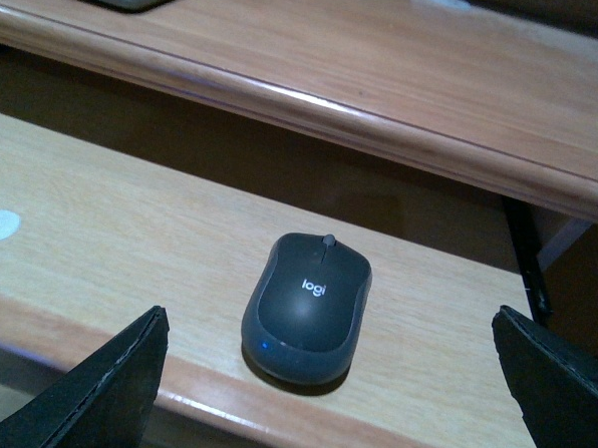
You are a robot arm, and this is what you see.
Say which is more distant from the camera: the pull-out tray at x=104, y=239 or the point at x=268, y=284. the pull-out tray at x=104, y=239
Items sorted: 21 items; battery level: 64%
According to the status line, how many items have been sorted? The status line reports that 21 items have been sorted.
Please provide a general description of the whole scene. A dark computer mouse rests on a light wooden pull-out shelf beneath a brown wooden desktop. Two dark gripper fingers are visible at the lower left and lower right edges of the view.
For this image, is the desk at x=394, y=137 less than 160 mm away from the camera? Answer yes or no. no
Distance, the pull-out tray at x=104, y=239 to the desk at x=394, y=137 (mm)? 183 mm
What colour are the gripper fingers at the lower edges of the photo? Black or dark grey
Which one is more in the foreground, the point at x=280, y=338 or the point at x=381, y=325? the point at x=280, y=338
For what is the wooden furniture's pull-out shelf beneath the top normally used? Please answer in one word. Keyboard
